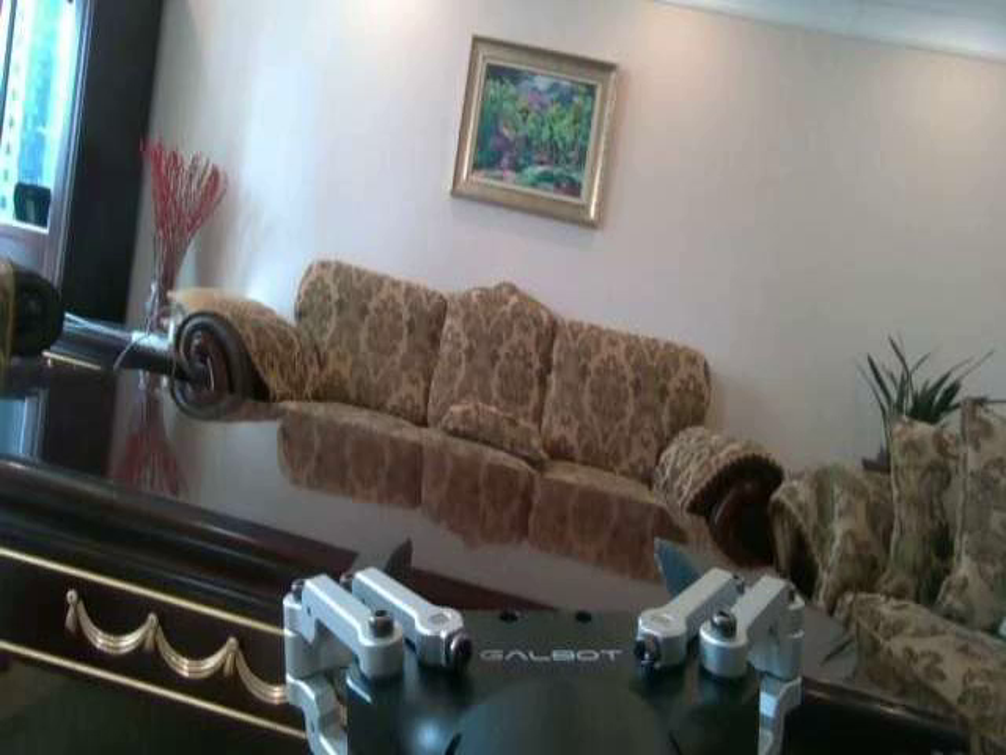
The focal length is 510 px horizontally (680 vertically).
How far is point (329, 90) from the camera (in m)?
2.846
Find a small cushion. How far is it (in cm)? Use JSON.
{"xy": [473, 420], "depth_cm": 200.6}
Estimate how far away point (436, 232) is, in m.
2.812
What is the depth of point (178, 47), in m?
2.896
